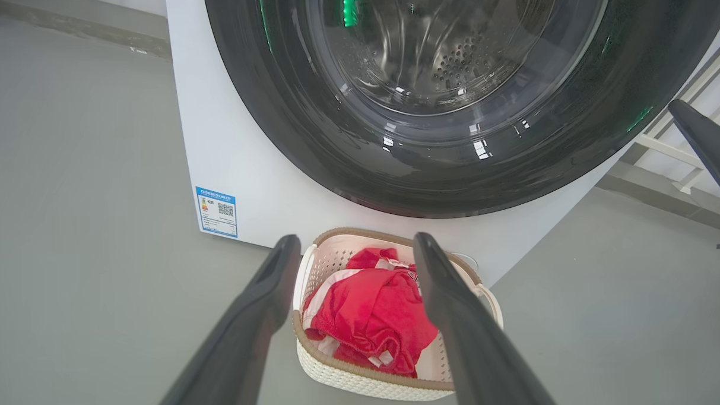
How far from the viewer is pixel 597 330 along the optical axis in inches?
27.32

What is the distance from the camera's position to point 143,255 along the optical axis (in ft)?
1.518

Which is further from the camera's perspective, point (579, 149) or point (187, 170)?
point (187, 170)

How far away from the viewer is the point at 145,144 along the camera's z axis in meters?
0.638

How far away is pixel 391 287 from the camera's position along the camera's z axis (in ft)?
1.393

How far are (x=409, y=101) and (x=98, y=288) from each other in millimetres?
533

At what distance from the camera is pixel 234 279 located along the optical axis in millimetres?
485

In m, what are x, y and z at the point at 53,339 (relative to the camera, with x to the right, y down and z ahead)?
(-0.405, 0.181, 0.340)

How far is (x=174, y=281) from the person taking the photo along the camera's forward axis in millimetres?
448

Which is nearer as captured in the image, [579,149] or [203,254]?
[579,149]

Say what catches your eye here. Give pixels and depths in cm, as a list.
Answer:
- washing machine door (451, 177): 40.9 cm

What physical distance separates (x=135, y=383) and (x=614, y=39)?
70.0 centimetres

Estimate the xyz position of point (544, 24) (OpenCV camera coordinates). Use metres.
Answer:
(0.211, -0.204, 0.327)

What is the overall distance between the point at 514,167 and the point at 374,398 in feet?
1.318

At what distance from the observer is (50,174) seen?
50.4 cm

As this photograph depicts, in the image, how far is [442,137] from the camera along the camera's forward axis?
16.06 inches

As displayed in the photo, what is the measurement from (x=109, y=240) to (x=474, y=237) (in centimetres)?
61.5
